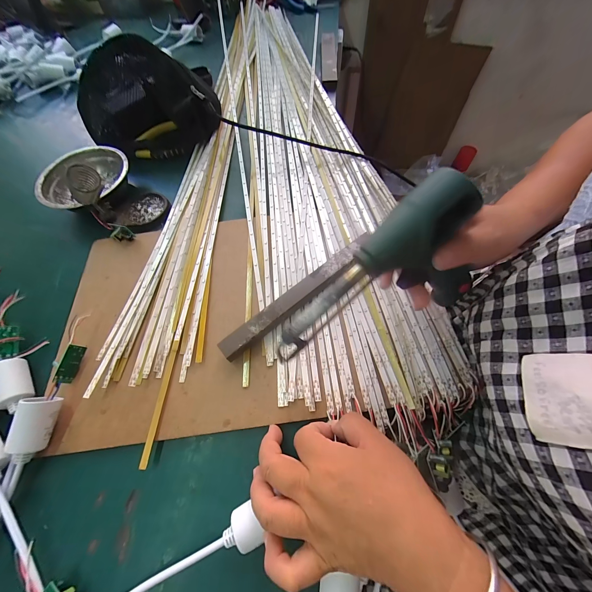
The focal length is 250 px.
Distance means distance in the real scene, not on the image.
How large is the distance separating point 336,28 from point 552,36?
0.591 meters

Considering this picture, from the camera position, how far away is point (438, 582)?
139mm

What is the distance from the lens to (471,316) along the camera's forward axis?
0.234 m

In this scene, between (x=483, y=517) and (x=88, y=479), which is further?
(x=483, y=517)

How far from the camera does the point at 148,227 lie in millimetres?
361

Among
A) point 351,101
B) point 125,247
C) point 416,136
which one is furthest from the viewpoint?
point 416,136

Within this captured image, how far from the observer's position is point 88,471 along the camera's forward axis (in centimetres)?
23.3

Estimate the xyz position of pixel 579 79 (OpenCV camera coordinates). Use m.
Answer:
(0.806, -0.615, 0.721)

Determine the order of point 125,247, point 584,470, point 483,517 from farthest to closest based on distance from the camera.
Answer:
point 125,247 > point 483,517 > point 584,470

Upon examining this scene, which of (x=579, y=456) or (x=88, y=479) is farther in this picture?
(x=88, y=479)

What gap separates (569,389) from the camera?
153 mm

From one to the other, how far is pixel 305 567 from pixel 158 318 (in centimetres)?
25.2

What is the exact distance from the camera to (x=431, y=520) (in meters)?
0.153

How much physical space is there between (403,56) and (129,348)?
0.987 meters

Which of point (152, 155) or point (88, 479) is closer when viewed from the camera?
point (88, 479)

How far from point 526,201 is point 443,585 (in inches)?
11.43

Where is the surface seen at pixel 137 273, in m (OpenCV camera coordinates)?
(-0.203, -0.029, 0.324)

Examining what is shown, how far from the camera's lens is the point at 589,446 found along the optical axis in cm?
13.9

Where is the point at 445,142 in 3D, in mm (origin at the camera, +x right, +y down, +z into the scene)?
(659, -677, 1116)

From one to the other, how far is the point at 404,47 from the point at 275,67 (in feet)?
1.490

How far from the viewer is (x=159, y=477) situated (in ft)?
0.747

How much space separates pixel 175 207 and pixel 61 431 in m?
0.294

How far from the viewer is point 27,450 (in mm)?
220
